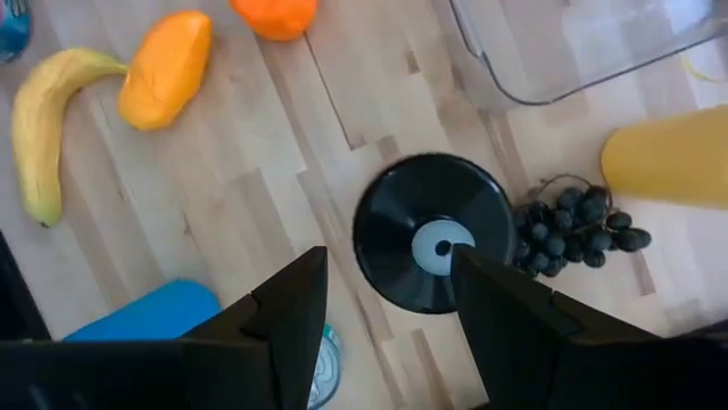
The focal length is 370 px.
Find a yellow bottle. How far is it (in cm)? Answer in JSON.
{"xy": [671, 154], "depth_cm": 25.6}
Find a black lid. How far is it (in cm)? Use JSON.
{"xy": [432, 232], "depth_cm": 12.8}
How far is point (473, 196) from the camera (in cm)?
13.8
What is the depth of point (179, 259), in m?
0.369
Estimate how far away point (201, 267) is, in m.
0.368
